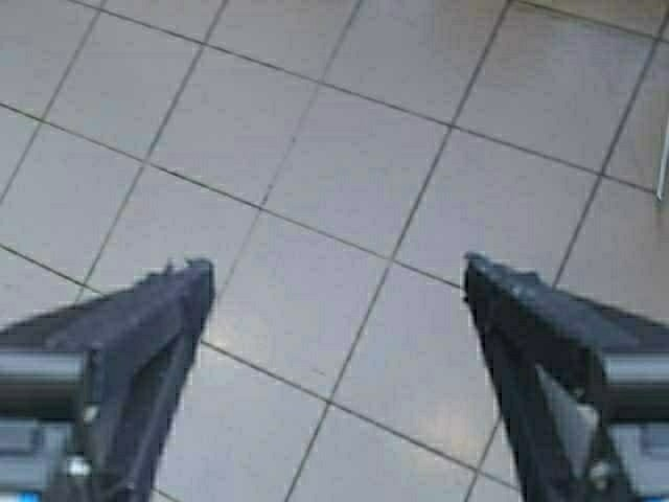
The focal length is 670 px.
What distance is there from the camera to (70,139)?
4.730 ft

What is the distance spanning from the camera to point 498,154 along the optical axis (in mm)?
1265

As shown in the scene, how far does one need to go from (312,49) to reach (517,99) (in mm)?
427

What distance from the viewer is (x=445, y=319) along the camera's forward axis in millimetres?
1204

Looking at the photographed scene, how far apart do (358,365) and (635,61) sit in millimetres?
740

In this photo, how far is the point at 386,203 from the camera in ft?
4.24

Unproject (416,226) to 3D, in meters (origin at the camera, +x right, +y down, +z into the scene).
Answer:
(0.095, -0.015, 1.267)

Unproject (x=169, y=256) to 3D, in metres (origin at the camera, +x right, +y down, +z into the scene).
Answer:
(-0.392, 0.045, 1.365)

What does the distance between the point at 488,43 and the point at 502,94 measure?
0.11 m

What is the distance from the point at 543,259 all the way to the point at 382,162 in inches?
13.90

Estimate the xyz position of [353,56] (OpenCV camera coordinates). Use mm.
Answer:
(-24, -356, 1363)

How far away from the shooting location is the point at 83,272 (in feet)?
4.56

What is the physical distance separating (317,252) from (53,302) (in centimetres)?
56.9

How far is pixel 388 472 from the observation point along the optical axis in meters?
1.16

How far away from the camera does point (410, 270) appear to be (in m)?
1.25

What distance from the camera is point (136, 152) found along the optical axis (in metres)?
1.41

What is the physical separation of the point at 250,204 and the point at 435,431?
55.6 cm

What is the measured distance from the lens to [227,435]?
1.26 metres
